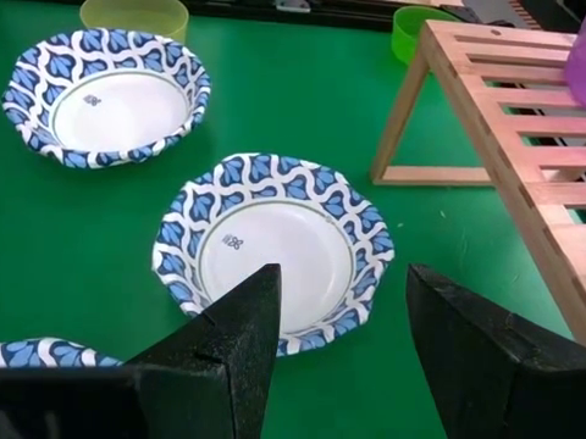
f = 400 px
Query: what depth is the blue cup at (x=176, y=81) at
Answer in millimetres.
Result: can't see any blue cup
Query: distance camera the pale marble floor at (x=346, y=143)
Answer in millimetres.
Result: not in this picture
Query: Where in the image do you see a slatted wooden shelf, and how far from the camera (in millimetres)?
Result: (x=562, y=183), 189 millimetres
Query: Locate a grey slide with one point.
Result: grey slide not visible
